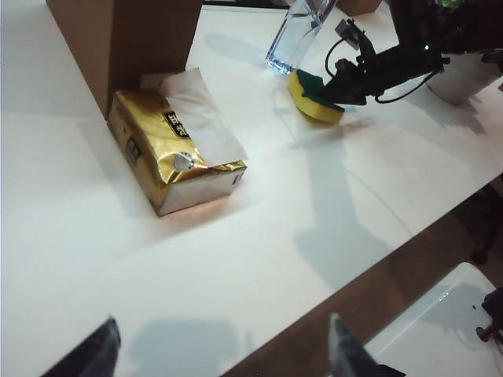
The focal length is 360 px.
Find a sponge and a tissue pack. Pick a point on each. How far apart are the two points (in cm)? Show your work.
Sponge: at (304, 84), depth ≈ 59.2 cm
Tissue pack: at (175, 178), depth ≈ 34.9 cm
Gap in the image plane ≈ 22.7 cm
Depth gap = 59.2 - 34.9 = 24.3 cm
Total distance = √(gap in the image plane² + depth gap²) = √(22.7² + 24.3²) = 33.3 cm
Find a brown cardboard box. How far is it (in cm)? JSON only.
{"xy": [119, 39], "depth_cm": 35.0}
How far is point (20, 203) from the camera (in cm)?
33.2
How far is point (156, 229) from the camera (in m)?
0.371
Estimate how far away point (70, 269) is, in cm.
31.7
